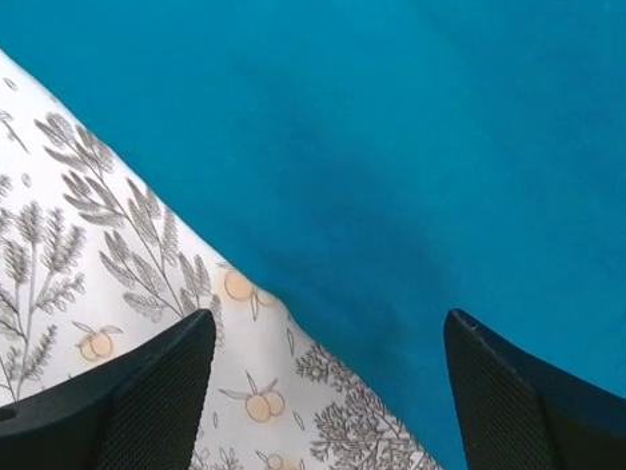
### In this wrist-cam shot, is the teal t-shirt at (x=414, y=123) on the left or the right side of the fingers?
right

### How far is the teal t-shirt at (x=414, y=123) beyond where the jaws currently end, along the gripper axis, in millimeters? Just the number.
70

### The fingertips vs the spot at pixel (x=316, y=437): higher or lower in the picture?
higher

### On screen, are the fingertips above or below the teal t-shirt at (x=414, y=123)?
below

